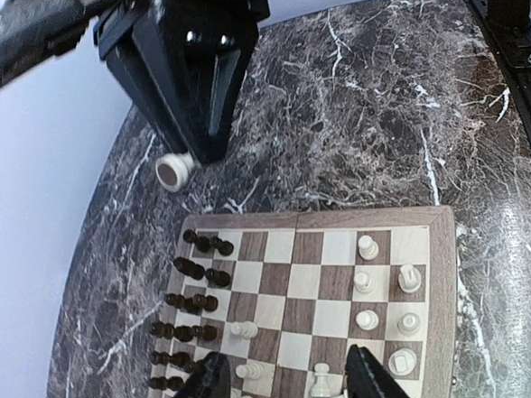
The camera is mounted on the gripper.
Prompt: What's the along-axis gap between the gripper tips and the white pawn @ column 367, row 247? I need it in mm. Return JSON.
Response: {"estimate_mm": 133}

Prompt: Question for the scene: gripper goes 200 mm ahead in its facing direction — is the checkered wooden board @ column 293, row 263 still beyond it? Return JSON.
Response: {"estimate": false}

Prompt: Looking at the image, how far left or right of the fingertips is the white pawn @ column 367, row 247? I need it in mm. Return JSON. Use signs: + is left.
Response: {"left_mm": -63}

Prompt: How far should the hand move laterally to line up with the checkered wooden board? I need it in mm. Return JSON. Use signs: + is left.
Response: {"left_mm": -8}

